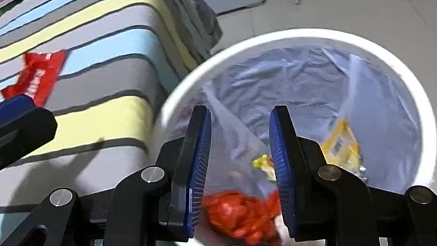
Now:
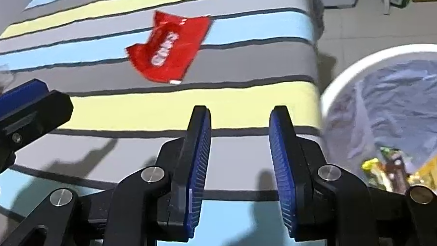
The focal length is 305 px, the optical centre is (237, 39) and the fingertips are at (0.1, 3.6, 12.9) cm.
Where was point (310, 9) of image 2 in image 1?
[160, 22]
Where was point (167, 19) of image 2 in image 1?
[34, 58]
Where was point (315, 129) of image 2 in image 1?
[136, 141]
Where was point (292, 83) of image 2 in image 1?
[119, 99]
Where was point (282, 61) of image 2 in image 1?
[116, 79]
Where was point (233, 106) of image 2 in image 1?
[75, 128]
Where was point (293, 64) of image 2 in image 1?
[124, 80]
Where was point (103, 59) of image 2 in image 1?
out of view
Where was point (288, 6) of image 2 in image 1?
[131, 24]
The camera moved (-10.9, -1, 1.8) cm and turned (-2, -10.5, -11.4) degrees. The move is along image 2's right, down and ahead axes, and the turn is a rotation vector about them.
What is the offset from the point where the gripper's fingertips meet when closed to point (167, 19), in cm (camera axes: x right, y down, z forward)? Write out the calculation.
Match in image 1: (34, 58)
Lens distortion: too large to triangulate
Depth ≈ 34.3 cm
Right of the camera ≈ -8.0 cm
Down from the camera ≈ -2.4 cm
Offset = (right, down, depth) − fingertips = (-8.0, -2.4, 34.3) − (0.1, 3.6, 12.9) = (-8.1, -6.0, 21.4) cm
Between the fingers? no
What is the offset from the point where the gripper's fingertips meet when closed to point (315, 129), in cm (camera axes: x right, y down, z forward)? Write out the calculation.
Match in image 1: (136, 141)
Lens distortion: too large to triangulate
Depth ≈ 21.2 cm
Right of the camera ≈ 5.7 cm
Down from the camera ≈ 6.6 cm
Offset = (right, down, depth) − fingertips = (5.7, 6.6, 21.2) − (0.1, 3.6, 12.9) = (5.6, 3.0, 8.3) cm
Between the fingers? no
